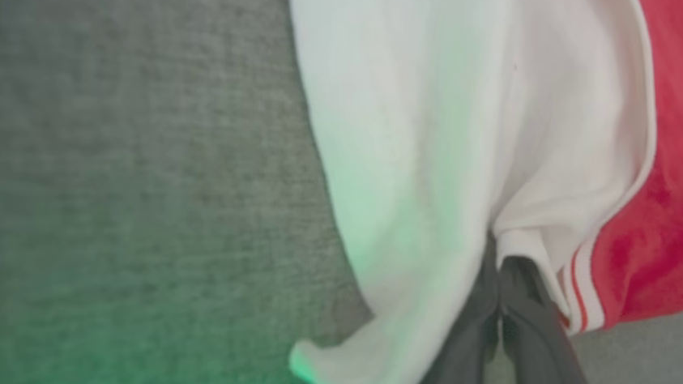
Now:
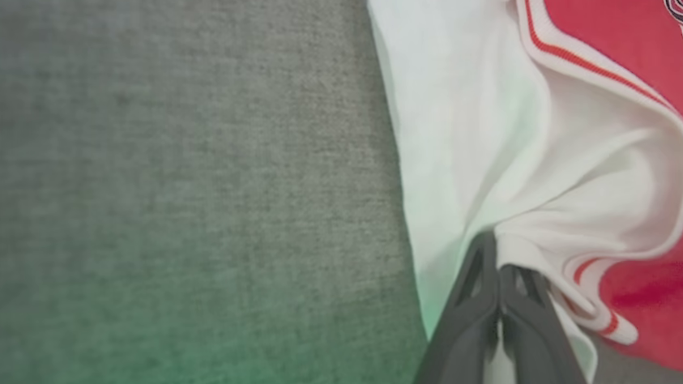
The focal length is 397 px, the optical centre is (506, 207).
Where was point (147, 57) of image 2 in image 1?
out of view
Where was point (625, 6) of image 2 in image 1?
out of view
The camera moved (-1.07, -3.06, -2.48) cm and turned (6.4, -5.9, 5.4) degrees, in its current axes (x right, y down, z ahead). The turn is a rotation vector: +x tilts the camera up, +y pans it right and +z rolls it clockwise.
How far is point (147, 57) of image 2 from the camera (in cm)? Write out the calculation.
In image 1: out of view, so can't triangulate
Depth by eye ≈ 8.2 cm
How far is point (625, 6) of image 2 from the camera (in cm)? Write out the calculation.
In image 1: out of view, so can't triangulate
Depth by eye ≈ 17.7 cm
